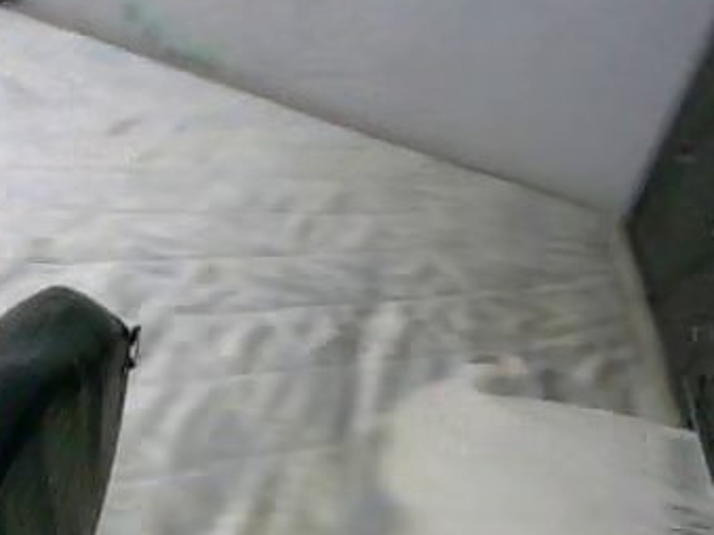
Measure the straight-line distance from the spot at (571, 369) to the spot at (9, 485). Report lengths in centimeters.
about 85.2 cm
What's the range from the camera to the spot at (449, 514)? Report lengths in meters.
about 0.439 m
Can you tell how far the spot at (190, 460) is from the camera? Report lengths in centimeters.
about 60.7 cm
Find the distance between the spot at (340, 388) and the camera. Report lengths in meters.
about 0.736 m
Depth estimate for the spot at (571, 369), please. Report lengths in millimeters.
about 876 mm
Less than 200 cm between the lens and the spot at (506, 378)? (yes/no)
yes
